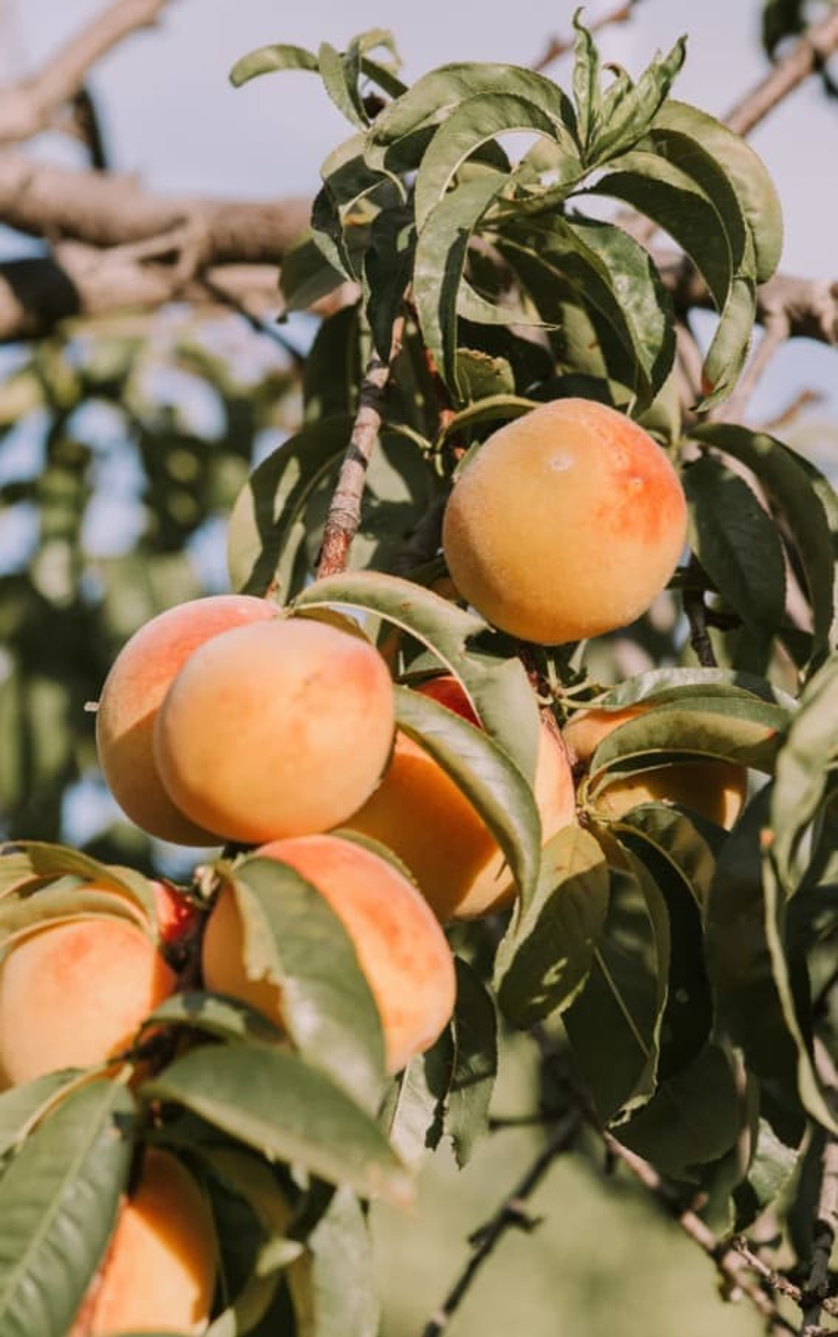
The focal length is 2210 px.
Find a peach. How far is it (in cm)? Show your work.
Position in the image: (374, 938)
Opposite edges: (226, 888), (454, 989)
Apparent size = sqrt((454 - 226)^2 + (989 - 888)^2) = 249 px
Actual size ≈ 6.7 cm
Distance = focal length * actual size / apparent size = 2210 * 6.7 / 249 = 59.5 cm
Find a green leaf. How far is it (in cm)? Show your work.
Position in the image: (284, 1116)
Opposite edges: (175, 1062), (411, 1184)
Apparent size = sqrt((411 - 175)^2 + (1184 - 1062)^2) = 266 px
Actual size ≈ 6.4 cm
Distance = focal length * actual size / apparent size = 2210 * 6.4 / 266 = 53.2 cm
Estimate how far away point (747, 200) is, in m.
0.773
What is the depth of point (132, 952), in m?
0.618
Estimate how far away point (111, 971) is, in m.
0.612
